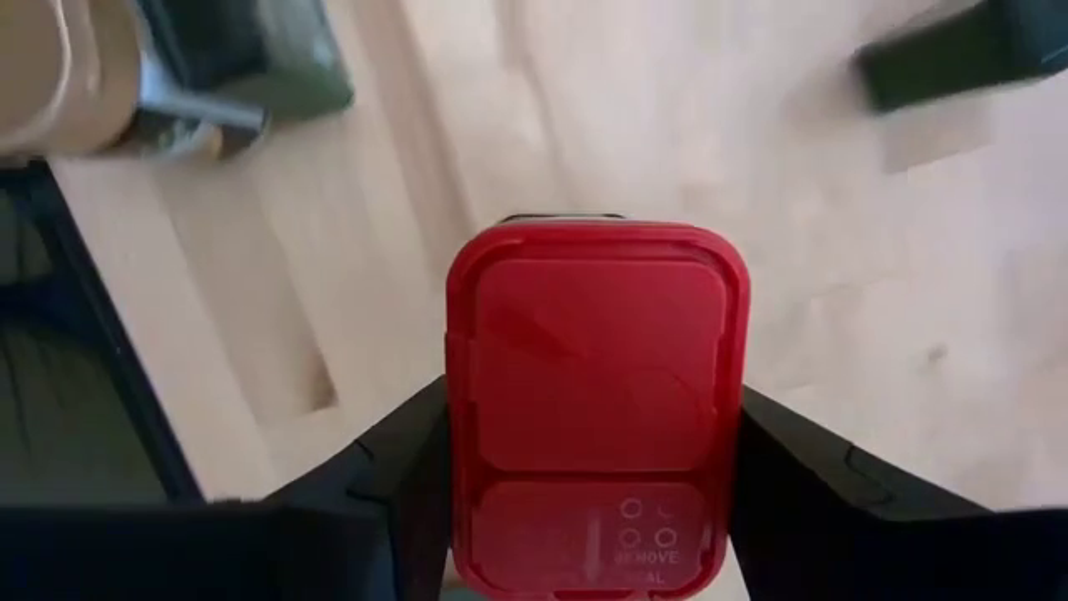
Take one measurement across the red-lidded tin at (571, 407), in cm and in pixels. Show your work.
Real size ≈ 4.6 cm
Endpoints: (449, 407), (740, 407)
Size in the image = 740 − 449 = 291 px
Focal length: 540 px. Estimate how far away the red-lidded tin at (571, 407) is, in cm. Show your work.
Distance from the camera = focal length × real size ÷ size in the image = 540 × 4.6 ÷ 291 = 8.5 cm
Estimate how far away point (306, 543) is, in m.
0.042
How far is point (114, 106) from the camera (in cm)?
15.3
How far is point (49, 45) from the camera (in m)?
0.136
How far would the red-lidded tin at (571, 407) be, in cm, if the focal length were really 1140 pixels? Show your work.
Distance from the camera = focal length × real size ÷ size in the image = 1140 × 4.6 ÷ 291 = 18.0 cm
